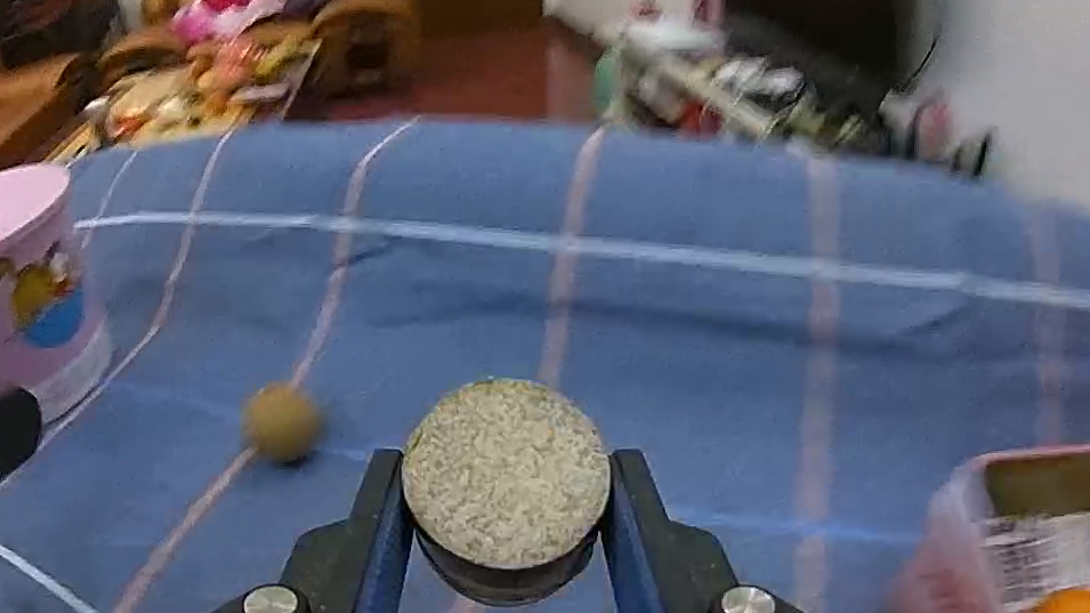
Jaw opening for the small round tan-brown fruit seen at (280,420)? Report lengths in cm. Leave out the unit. 2.7
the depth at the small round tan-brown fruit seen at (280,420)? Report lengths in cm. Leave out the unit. 21.2
